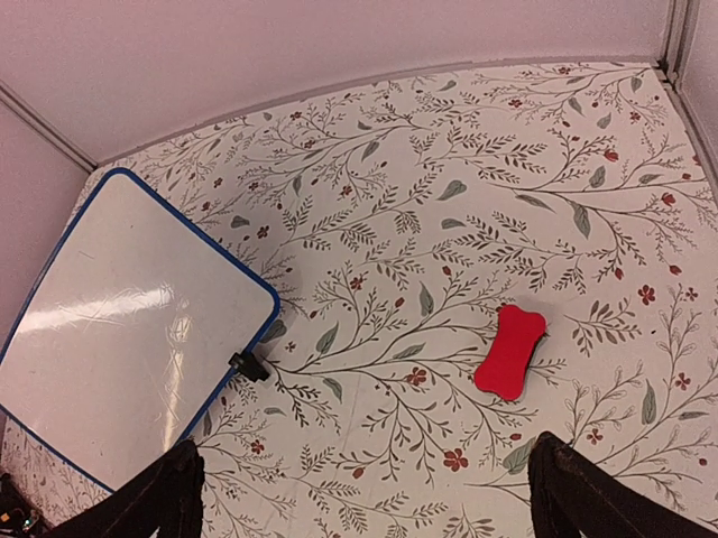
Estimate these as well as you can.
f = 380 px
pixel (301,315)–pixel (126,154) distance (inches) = 26
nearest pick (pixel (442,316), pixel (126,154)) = pixel (442,316)
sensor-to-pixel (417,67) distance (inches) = 19
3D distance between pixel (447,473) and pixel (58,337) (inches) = 14
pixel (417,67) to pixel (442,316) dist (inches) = 14
